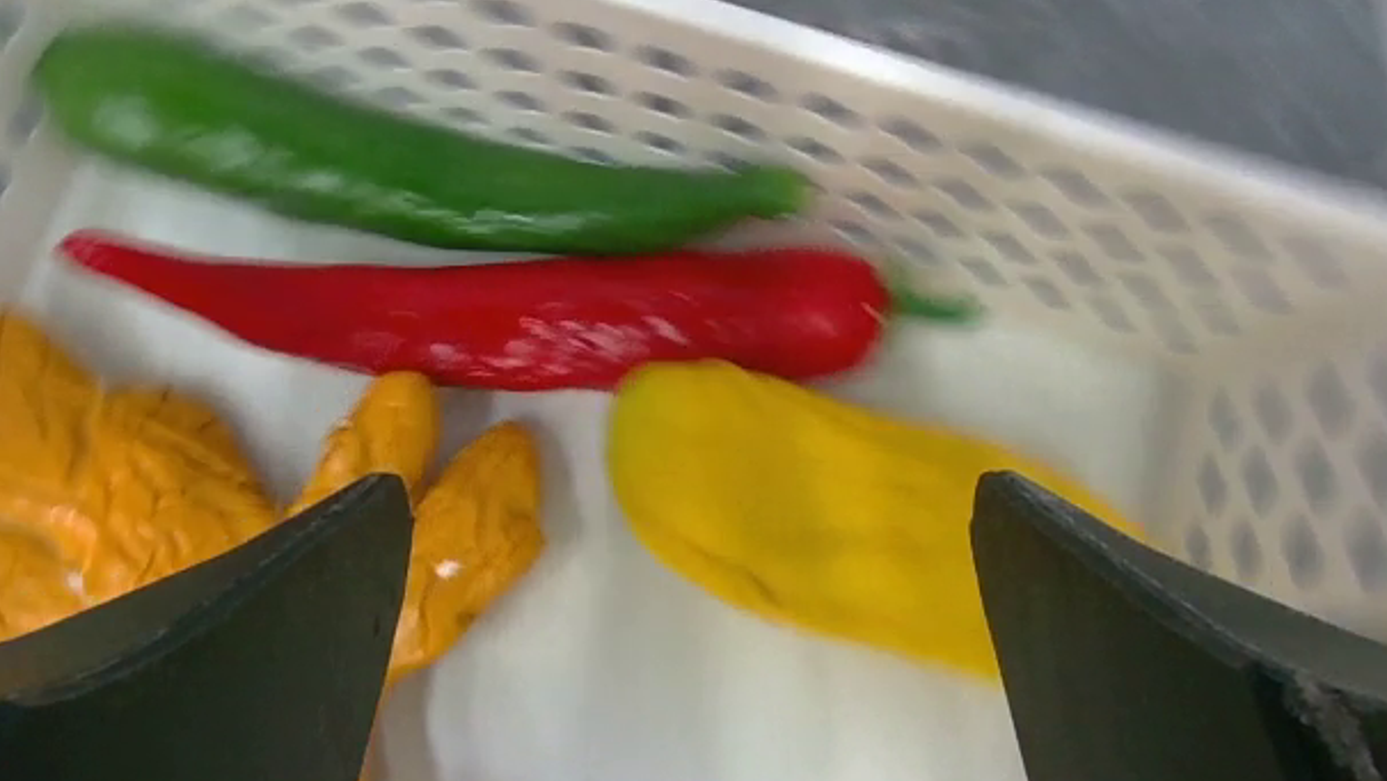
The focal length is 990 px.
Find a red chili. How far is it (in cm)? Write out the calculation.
Pixel: (552, 324)
Endpoints: (510, 388), (513, 262)
Apparent size = √((513 - 510)² + (388 - 262)²) = 126 px
True size ≈ 2.7 cm
Depth = focal length × true size / apparent size = 990 × 2.7 / 126 = 21.2 cm
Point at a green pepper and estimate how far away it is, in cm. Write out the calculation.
Pixel: (161, 101)
Endpoints: (35, 81), (710, 231)
Apparent size = √((710 - 35)² + (231 - 81)²) = 691 px
True size ≈ 14.3 cm
Depth = focal length × true size / apparent size = 990 × 14.3 / 691 = 20.5 cm
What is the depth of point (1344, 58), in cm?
25.8
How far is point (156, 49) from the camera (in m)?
0.20
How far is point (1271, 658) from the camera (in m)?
0.08
